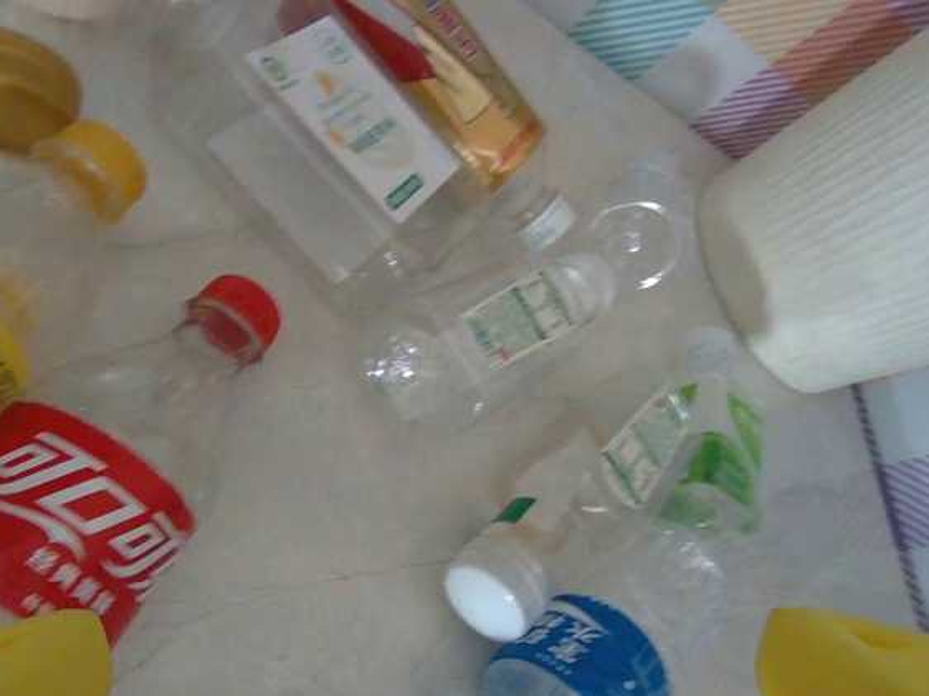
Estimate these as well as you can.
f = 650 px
To extend this photo's scene beyond the gripper, continuing away from the green-label bottle at (x=685, y=453), should I add canvas on the left or right edge?
Answer: Left.
Suppose each object is pasted where the other one was. Is the amber bottle at (x=468, y=101) now to the left or right of the green-label bottle at (x=685, y=453)?
Answer: Right.
Sliding a ruler held flat across the picture from its bottom edge upward, which of the green-and-white label at (x=513, y=323) or the green-label bottle at (x=685, y=453) does the ruler reach first?
Answer: The green-label bottle.
Taking rightward in the camera view as positive, is the sideways position of the blue-label bottle at (x=577, y=685) minus that of the gripper negative or positive?
Answer: Positive.
